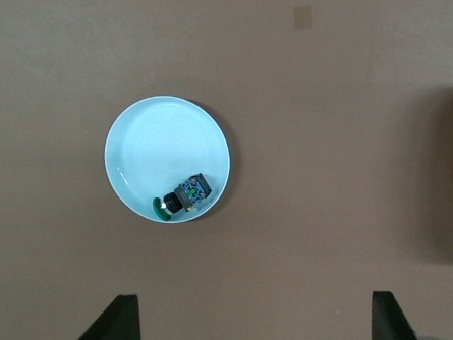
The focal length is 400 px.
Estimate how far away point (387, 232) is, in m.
0.574
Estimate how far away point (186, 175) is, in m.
0.587
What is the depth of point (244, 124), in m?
0.570
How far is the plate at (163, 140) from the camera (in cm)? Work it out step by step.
True size ≈ 18.6 cm
Edge pixels: (105, 159), (229, 159)
Apparent size = 229 − 105 = 124 px
Depth = focal length × true size / apparent size = 400 × 18.6 / 124 = 60.0 cm
